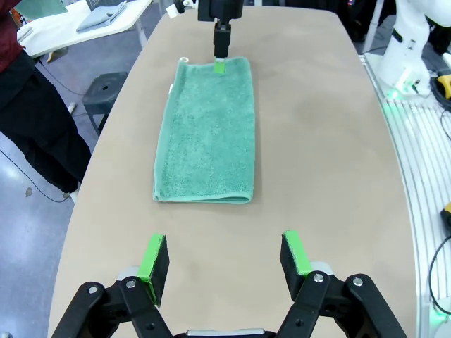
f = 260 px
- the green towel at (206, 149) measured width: 17.3 cm
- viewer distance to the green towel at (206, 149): 44.0 cm
